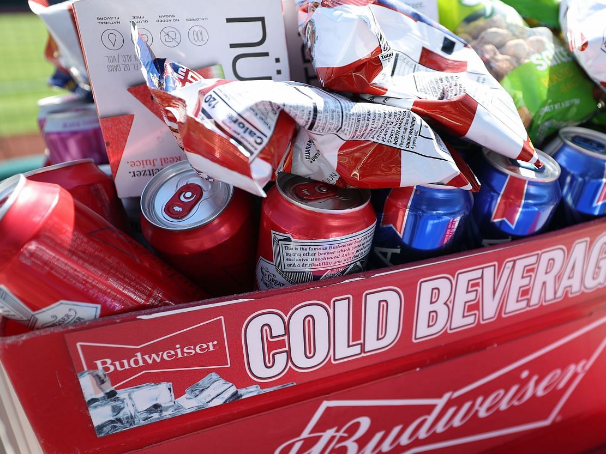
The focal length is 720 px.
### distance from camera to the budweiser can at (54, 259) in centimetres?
36.7

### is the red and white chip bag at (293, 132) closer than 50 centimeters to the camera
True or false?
true

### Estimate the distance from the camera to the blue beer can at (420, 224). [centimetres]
44.2

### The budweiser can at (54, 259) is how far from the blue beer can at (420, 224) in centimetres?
20.4

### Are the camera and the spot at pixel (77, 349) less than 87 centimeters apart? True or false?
true

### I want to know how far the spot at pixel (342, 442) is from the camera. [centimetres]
46.8

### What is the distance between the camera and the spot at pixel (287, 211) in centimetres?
41.3

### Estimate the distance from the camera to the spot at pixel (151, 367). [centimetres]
38.1

